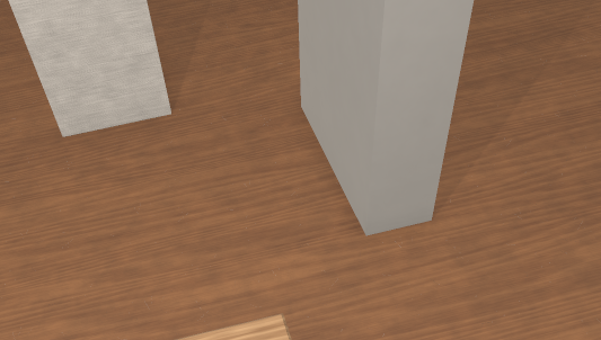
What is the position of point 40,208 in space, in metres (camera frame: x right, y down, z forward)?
(-0.703, 0.106, 1.505)

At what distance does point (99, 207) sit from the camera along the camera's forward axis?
150.5 centimetres

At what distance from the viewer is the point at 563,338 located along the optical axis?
1.24m

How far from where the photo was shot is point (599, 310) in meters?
1.28

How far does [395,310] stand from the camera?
4.202 ft

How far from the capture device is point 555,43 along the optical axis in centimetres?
198.6

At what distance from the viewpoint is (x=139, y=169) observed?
1.61 meters

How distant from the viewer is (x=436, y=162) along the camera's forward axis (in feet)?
4.31

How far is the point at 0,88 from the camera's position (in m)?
1.91

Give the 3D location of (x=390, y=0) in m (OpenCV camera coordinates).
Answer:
(0.149, -0.285, 0.993)

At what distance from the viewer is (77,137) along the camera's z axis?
1712 mm
